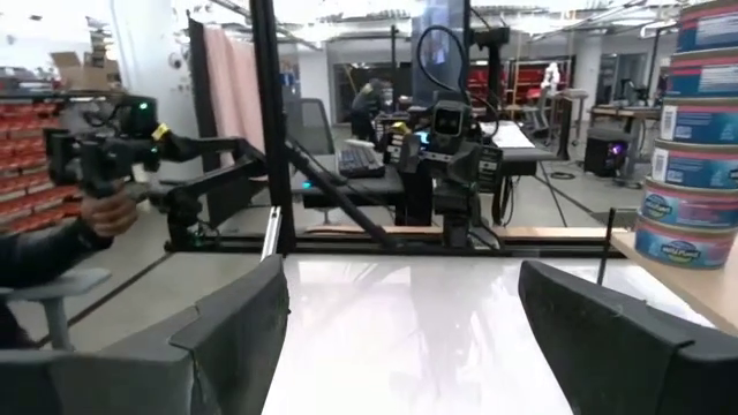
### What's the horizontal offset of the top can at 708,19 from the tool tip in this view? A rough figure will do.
From here, 28 cm to the right.

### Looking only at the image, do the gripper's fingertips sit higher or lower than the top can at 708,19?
The gripper's fingertips are lower in the image.

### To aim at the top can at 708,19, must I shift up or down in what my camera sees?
Direction: up.

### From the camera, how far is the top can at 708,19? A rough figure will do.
Around 33 cm.

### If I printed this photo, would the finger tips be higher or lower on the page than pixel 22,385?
The finger tips are higher in the photo.

